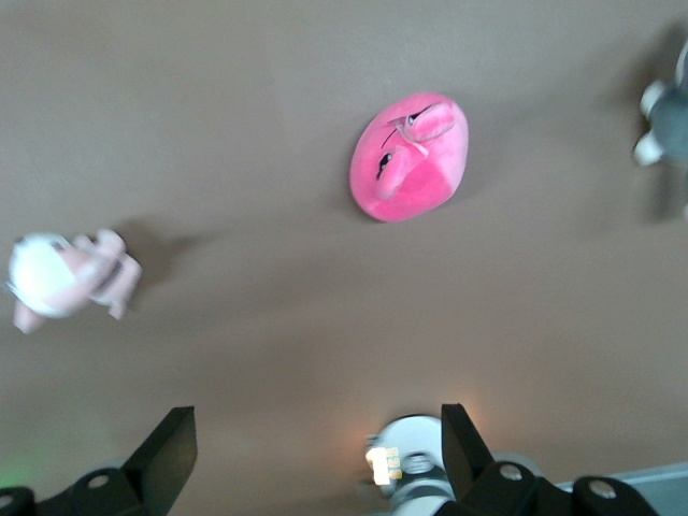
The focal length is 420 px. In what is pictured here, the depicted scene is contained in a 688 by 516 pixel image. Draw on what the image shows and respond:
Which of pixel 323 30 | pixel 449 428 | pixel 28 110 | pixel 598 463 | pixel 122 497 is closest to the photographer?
pixel 122 497

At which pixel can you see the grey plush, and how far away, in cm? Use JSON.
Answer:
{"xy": [669, 109], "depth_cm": 57.0}

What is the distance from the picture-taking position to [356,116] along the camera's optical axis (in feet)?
2.101

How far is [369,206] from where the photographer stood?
0.592 meters

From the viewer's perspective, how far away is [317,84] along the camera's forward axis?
0.628 meters

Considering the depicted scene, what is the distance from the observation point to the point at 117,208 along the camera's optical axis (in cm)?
69.3

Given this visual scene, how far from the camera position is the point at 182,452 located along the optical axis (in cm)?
13.7

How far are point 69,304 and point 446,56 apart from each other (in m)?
0.656

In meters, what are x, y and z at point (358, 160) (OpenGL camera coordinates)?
(0.016, 0.137, -0.575)

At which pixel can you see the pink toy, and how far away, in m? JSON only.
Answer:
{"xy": [411, 157], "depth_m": 0.503}

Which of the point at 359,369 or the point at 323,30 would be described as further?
the point at 359,369

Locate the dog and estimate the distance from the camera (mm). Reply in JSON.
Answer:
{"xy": [67, 277], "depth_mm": 575}

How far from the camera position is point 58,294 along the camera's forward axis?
0.571 metres

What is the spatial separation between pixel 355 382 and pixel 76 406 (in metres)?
0.555

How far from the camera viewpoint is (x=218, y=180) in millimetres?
675

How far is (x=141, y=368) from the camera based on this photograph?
2.577 feet

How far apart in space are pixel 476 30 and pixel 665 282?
52.7cm

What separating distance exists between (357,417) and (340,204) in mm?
418

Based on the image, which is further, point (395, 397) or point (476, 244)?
point (395, 397)

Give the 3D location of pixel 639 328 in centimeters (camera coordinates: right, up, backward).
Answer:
(52.1, -12.2, -73.4)
